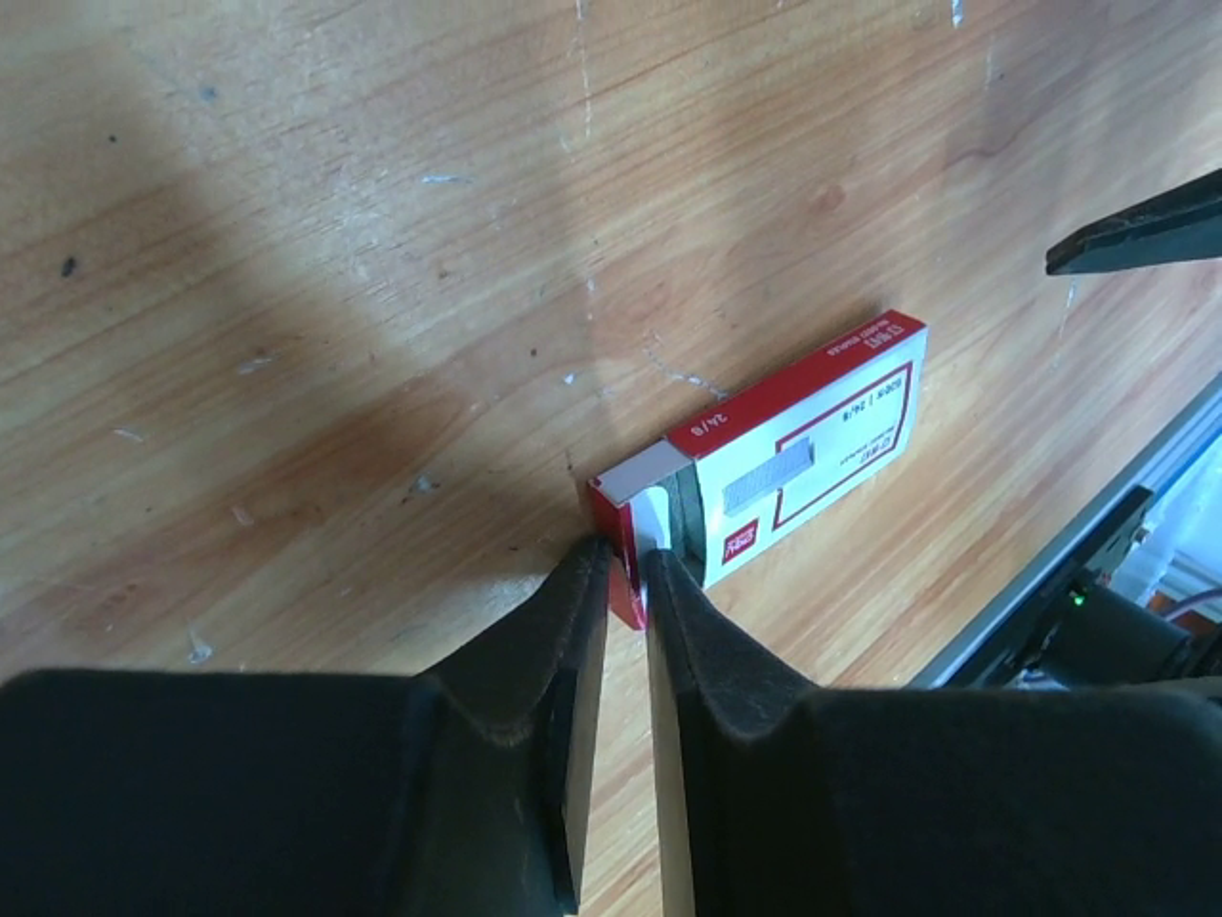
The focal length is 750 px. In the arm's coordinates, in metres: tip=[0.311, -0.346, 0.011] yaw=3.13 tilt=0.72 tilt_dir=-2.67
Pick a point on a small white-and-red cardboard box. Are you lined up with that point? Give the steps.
Small white-and-red cardboard box: pixel (774, 453)
Going straight down, the gripper lands at: (618, 558)
Gap right in the picture: about 0.034 m
Gap up in the picture: about 0.016 m
Picture right, in the arm's axes = (cos(yaw), sin(yaw)) = (cos(3.13), sin(3.13)) = (-1.000, 0.012)
Picture up, in the arm's axes = (-sin(yaw), cos(yaw)) = (-0.012, -1.000)
Move = gap right * picture right + gap up * picture up = 0.034 * (-1.000, 0.012) + 0.016 * (-0.012, -1.000) = (-0.034, -0.016) m
Target = tip + move = (0.311, -0.346) + (-0.034, -0.016) = (0.277, -0.362) m
Distance to move = sqrt((-0.034)^2 + (-0.016)^2) = 0.038 m
Lined up (within 0.02 m)? 0.038 >= 0.02, so no
